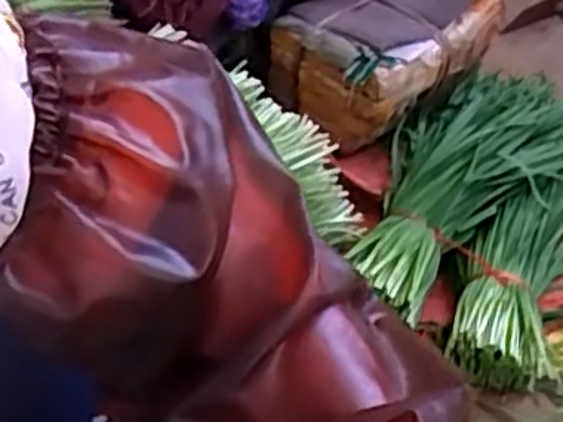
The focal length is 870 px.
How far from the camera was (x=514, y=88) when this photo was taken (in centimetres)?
137.2

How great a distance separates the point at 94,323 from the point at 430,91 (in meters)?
1.111

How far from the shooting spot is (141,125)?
29.0 cm

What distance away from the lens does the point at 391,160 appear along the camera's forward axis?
1.322 metres

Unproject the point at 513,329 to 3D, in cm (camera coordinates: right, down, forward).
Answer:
(27.7, 14.0, 102.4)

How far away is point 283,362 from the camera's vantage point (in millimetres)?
316

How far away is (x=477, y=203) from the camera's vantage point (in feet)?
3.766

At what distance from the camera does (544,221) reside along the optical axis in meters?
1.160

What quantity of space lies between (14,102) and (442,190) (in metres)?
0.950

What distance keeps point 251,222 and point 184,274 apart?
48 millimetres

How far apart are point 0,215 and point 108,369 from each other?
3.49 inches

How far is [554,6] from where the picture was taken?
1678 millimetres

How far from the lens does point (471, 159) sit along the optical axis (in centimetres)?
118.2

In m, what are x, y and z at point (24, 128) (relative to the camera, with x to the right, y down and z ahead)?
(-0.072, -0.024, 0.252)

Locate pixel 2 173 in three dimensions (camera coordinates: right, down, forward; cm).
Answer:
(-7.6, -1.1, 24.7)

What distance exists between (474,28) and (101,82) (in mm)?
1143

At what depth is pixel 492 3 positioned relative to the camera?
1.367 m

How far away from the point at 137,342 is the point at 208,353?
0.085 ft
